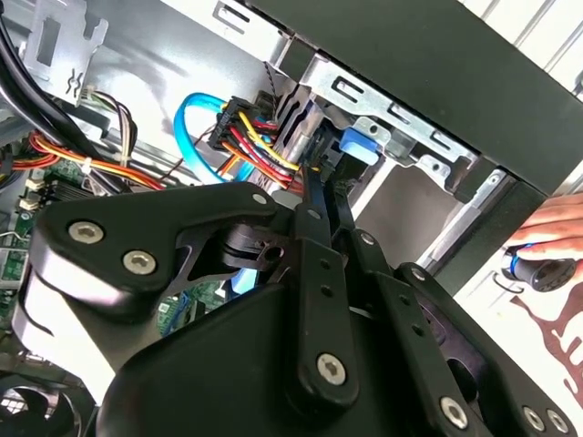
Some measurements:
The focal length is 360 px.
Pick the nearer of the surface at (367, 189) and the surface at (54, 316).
the surface at (54, 316)
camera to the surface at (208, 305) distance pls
around 14.4 inches
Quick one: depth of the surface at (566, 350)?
around 19.1 inches
